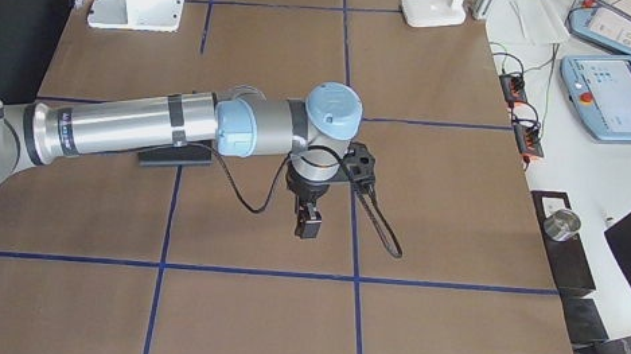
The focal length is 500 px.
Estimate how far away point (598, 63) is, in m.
1.451
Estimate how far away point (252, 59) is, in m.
1.349
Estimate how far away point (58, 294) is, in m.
0.990
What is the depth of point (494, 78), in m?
1.311
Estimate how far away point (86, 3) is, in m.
1.460
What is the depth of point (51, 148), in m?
0.737
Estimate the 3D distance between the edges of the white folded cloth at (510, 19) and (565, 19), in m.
0.161
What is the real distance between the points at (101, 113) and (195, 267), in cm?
42.8
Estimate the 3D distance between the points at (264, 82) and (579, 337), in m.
0.888
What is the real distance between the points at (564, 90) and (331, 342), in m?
1.020
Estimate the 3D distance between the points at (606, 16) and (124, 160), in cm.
150.3
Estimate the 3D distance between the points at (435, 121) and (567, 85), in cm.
50.0
